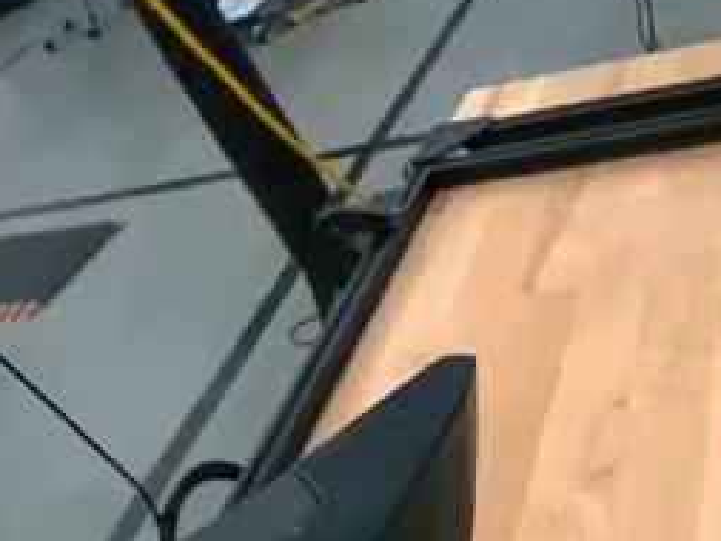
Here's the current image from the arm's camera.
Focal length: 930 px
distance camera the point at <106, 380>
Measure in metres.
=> 2.73 m
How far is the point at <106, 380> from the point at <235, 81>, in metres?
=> 1.45 m
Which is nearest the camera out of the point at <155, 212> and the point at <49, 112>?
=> the point at <155, 212>
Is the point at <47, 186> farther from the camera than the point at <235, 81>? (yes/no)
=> yes
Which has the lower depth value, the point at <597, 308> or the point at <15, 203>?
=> the point at <597, 308>
